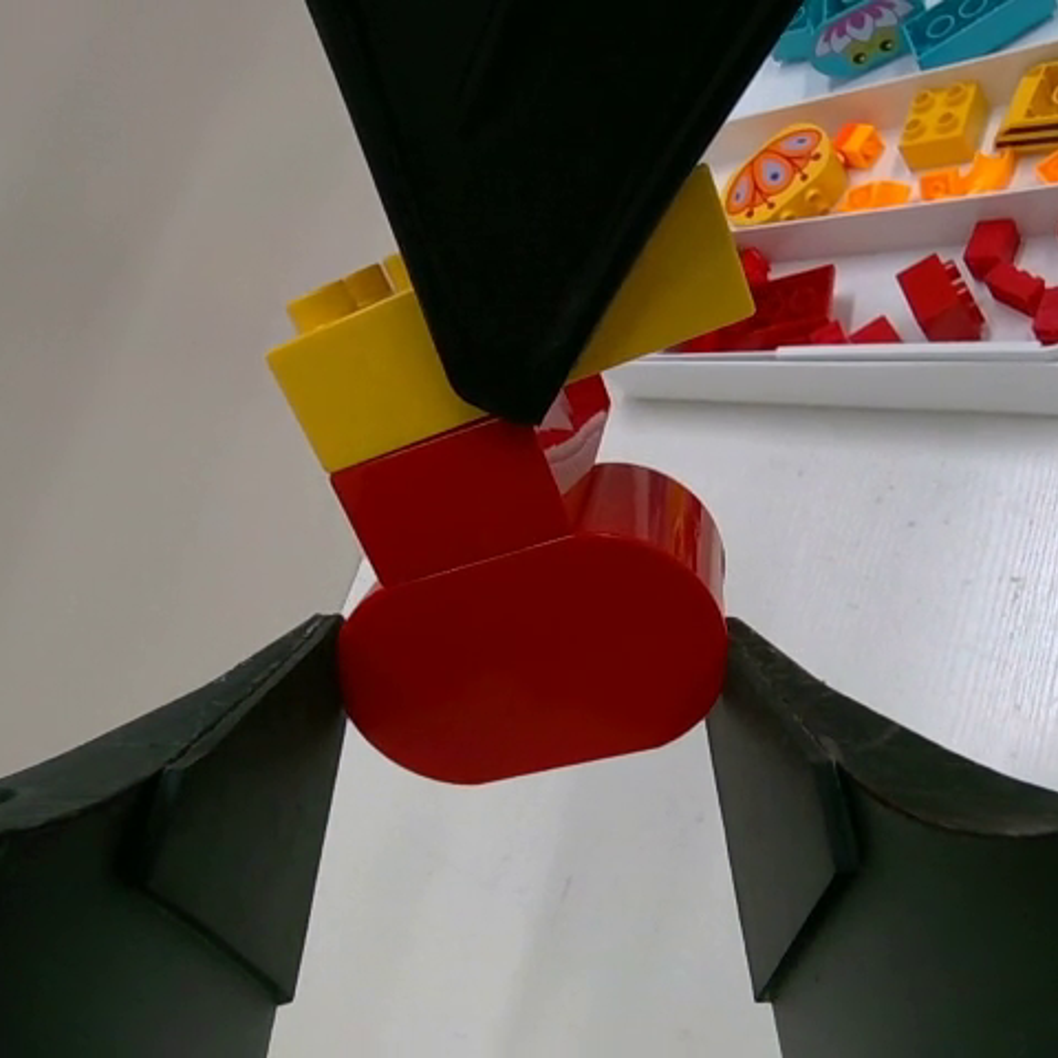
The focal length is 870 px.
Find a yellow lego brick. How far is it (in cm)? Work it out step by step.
Position in the image: (944, 126)
Opposite edges: (903, 133), (985, 118)
Size in the image = √((985 - 903)² + (133 - 118)²) = 83 px
Actual size ≈ 3.8 cm
Depth = focal length · actual size / size in the image = 870 · 3.8 / 83 = 39.8 cm
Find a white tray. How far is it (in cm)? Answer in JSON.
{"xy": [1008, 373], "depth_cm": 34.2}
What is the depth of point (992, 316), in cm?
38.0
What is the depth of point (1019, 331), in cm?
37.1
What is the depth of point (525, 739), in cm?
14.0
